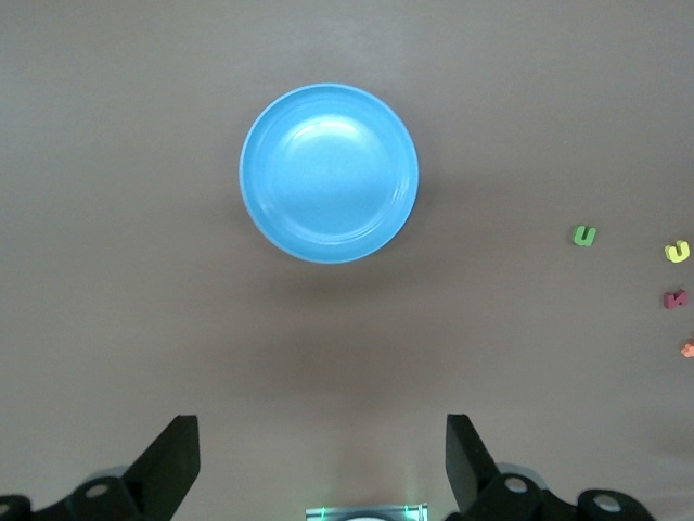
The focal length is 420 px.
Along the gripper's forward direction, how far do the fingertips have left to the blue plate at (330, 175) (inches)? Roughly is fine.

13 inches ahead.

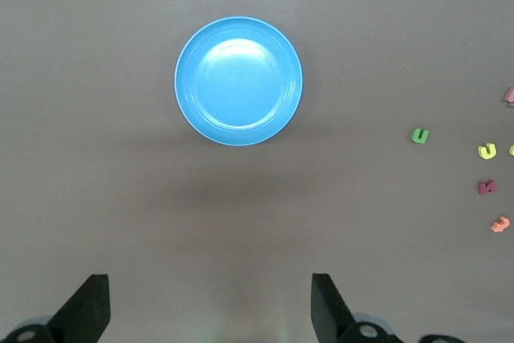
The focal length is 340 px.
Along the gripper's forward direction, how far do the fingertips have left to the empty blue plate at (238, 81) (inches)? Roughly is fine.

15 inches ahead.

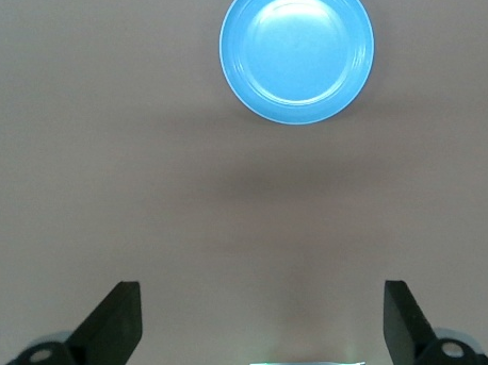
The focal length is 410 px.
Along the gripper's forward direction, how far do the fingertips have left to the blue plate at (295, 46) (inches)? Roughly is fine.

15 inches ahead.

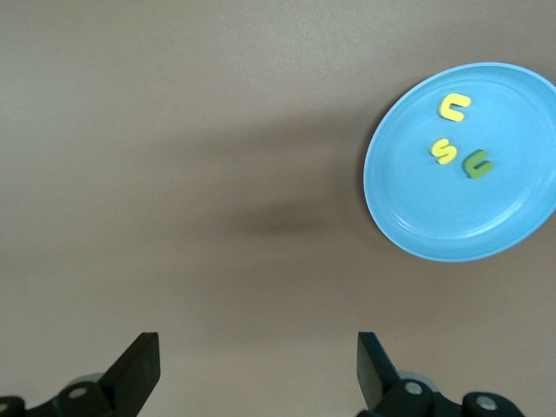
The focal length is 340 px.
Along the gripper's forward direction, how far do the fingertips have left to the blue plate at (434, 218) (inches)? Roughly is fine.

8 inches ahead.

